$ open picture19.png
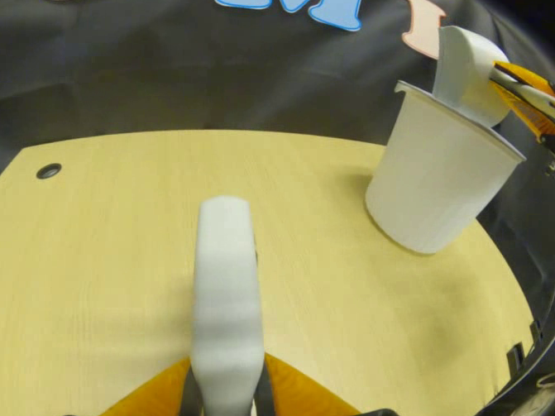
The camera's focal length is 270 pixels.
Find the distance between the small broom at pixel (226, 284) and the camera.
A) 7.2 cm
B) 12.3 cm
B
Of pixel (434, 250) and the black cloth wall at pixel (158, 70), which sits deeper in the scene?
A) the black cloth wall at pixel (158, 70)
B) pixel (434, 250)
A
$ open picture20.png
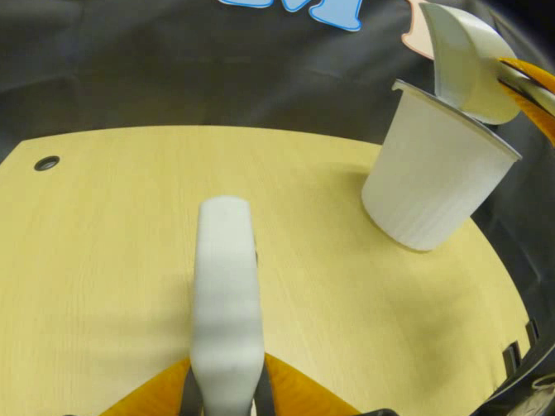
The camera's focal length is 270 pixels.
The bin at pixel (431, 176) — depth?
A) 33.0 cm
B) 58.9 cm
A
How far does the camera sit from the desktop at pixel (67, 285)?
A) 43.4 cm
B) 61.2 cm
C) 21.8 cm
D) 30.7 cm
C
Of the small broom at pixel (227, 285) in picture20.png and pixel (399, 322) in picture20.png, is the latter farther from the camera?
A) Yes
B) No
A
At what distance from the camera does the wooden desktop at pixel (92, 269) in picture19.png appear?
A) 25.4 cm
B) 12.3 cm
A
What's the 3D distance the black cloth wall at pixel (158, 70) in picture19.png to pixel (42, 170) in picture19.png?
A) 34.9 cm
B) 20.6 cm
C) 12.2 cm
A
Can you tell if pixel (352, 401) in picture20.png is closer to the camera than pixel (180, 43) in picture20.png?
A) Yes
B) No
A
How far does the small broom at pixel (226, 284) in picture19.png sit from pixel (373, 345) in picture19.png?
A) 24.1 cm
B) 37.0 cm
A
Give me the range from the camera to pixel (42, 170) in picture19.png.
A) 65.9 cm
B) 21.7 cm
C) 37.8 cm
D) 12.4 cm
C
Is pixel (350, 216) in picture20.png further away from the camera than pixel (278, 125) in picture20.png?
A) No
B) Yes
A
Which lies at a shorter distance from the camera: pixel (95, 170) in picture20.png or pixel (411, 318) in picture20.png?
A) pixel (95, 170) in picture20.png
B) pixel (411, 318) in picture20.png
B
